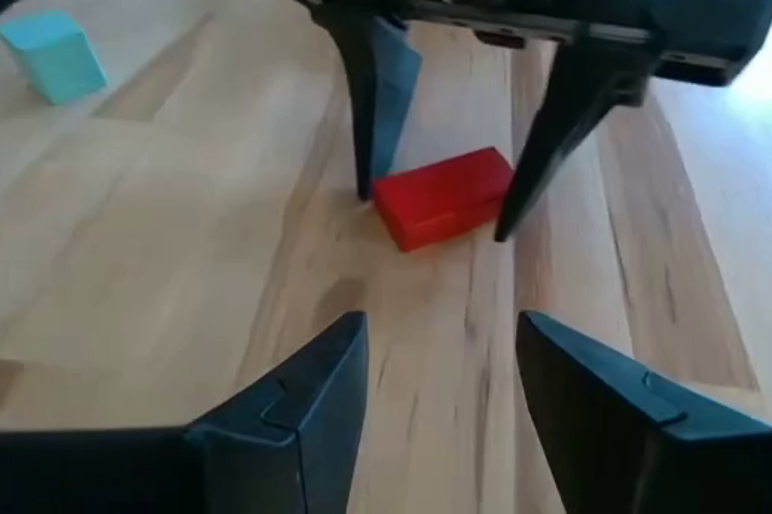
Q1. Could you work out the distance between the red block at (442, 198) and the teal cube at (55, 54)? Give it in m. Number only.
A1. 0.199

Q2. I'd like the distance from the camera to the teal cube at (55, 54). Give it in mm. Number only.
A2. 230

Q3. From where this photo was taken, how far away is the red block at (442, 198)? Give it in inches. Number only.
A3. 7.9

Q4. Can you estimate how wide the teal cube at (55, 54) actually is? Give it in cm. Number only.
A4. 3.3

